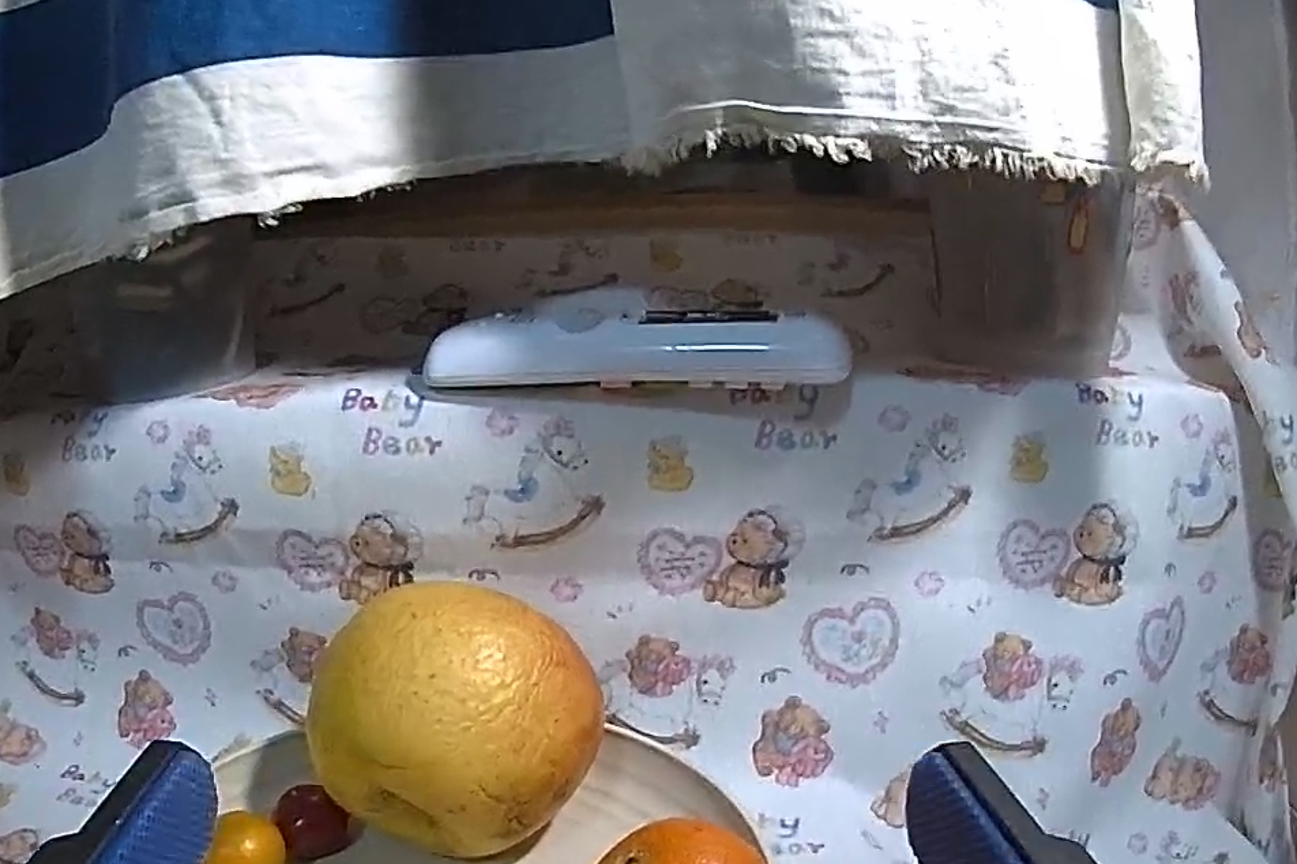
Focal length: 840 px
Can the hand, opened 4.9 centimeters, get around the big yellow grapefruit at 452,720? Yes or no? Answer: no
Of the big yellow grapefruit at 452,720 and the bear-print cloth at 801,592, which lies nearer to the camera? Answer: the big yellow grapefruit
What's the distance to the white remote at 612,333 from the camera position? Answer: 26.5 centimeters
